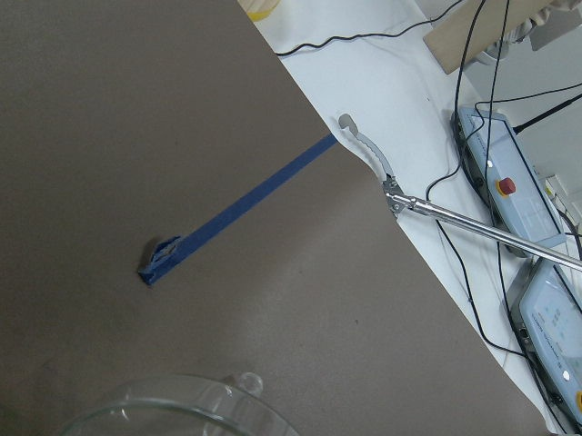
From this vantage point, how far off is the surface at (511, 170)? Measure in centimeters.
79.2 cm
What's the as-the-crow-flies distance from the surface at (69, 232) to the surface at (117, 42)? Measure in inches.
5.5 in
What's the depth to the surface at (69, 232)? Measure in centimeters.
21.8 cm
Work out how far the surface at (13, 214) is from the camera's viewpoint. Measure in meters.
0.205 m
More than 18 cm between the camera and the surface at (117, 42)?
yes
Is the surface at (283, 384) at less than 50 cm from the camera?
yes
